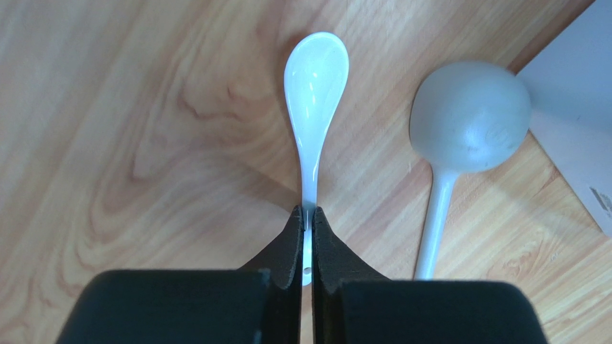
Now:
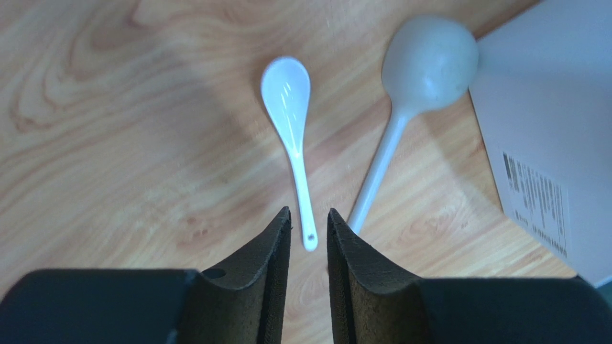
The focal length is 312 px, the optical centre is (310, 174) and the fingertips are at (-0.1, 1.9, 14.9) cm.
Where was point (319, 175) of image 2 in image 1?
[368, 256]
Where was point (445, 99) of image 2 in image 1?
[496, 160]
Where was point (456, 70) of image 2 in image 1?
[503, 131]
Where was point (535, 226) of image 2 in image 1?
out of view
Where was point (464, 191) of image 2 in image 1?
[545, 223]
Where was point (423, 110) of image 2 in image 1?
[472, 172]
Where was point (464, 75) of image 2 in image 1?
[515, 132]
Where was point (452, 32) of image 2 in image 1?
[487, 79]
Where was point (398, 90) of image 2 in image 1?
[435, 157]
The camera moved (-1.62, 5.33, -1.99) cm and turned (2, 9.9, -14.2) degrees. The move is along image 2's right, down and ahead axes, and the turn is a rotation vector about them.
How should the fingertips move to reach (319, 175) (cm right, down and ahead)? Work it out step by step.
Match in image 1: (368, 256)
Lens distortion: small
Corrected for the turn = (368, 256) rotated by (-2, -9.9, 14.2) degrees = (291, 272)
Shift in y = 272 - 175 = 97 px
Pixels from centre = 272 - 174 = 98 px
Depth = (focal length × move down - pixels from centre × move ahead) / shift = (312 × 5.33 - 98 × (-1.99)) / 97 = (1662.96 - (-195.02)) / 97 = 1857.98 / 97 = 19.2 cm
Right of the camera = (x - centre x) × depth / focal length = (319 - 310) × 19.2 / 312 = 0.6 cm
Down from the camera = (y - centre y) × depth / focal length = (175 - 174) × 19.2 / 312 = 0.1 cm
From the fingertips = (right, down, depth) - fingertips = (0.6, 0.1, 19.2) - (-0.1, 1.9, 14.9) = (0.7, -1.8, 4.3) cm
Between the fingers? no
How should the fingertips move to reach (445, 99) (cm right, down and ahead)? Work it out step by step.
Match in image 1: (496, 160)
Lens distortion: small
Corrected for the turn = (496, 160) rotated by (-2, -9.9, 14.2) degrees = (427, 208)
Shift in y = 208 - 99 = 109 px
Pixels from centre = 208 - 174 = 34 px
Depth = (focal length × move down - pixels from centre × move ahead) / shift = (312 × 5.33 - 34 × (-1.99)) / 109 = (1662.96 - (-67.66)) / 109 = 1730.62 / 109 = 15.9 cm
Right of the camera = (x - centre x) × depth / focal length = (445 - 310) × 15.9 / 312 = 6.9 cm
Down from the camera = (y - centre y) × depth / focal length = (99 - 174) × 15.9 / 312 = -3.8 cm
From the fingertips = (right, down, depth) - fingertips = (6.9, -3.8, 15.9) - (-0.1, 1.9, 14.9) = (7.0, -5.7, 1.0) cm
Between the fingers? no
